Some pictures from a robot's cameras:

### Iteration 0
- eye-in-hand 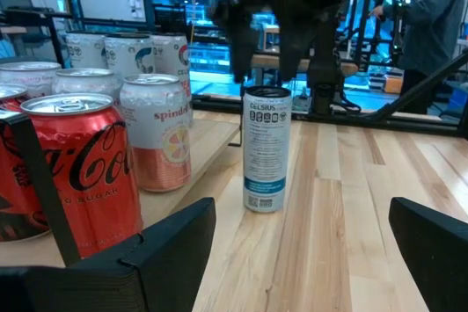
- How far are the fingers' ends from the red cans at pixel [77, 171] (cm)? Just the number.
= 16.8
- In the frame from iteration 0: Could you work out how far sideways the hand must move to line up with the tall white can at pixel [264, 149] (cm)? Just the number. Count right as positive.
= -2.5

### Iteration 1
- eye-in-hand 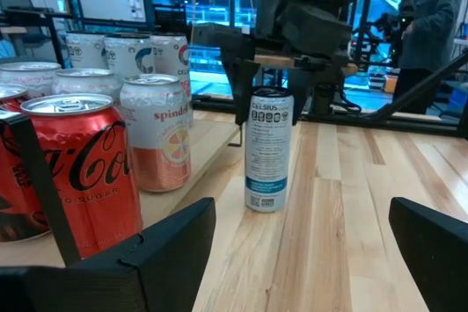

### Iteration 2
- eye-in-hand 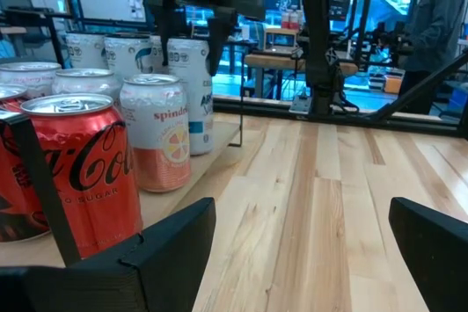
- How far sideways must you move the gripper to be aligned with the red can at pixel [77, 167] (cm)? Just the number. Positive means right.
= -14.6

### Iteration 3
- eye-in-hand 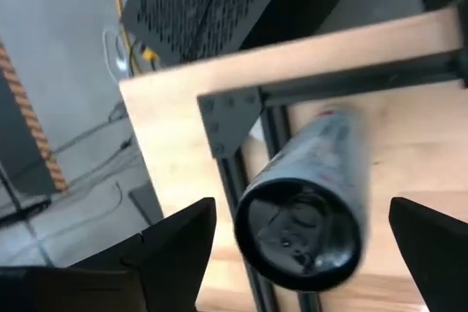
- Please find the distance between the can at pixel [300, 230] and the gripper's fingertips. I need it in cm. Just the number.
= 1.0
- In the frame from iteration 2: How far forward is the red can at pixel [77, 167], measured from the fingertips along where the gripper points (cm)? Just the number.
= 8.1
